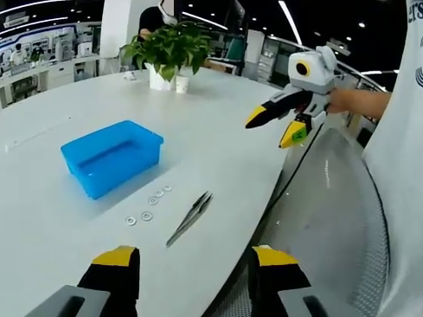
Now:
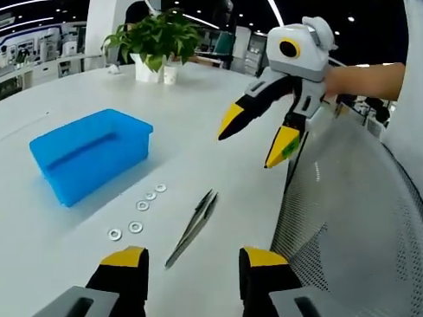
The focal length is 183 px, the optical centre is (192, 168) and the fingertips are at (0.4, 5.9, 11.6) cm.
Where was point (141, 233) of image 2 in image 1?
[150, 221]
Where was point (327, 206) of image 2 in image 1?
[307, 207]
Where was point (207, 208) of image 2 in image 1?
[202, 205]
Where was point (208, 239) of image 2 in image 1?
[201, 228]
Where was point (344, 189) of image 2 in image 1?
[323, 193]
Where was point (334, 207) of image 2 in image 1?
[312, 208]
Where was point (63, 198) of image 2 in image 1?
[91, 192]
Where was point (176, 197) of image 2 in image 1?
[178, 196]
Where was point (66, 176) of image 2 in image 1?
[95, 176]
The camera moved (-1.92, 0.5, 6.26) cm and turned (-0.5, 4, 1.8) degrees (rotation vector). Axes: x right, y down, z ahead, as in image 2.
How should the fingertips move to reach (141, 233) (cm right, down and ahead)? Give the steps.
Match in image 1: (150, 221)
Lens distortion: too large to triangulate
Depth by eye ≈ 18.1 cm
Right of the camera ≈ -5.5 cm
Down from the camera ≈ 6.9 cm
From the fingertips = (right, down, depth) − fingertips = (-5.5, 6.9, 18.1) − (0.4, 5.9, 11.6) = (-5.9, 1.0, 6.5) cm
Between the fingers? no
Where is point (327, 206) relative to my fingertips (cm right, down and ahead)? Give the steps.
Match in image 1: (307, 207)
Lens distortion: too large to triangulate
Depth by eye ≈ 20.0 cm
Right of the camera ≈ 18.7 cm
Down from the camera ≈ 5.3 cm
From the fingertips = (right, down, depth) − fingertips = (18.7, 5.3, 20.0) − (0.4, 5.9, 11.6) = (18.3, -0.6, 8.4) cm
Between the fingers? no
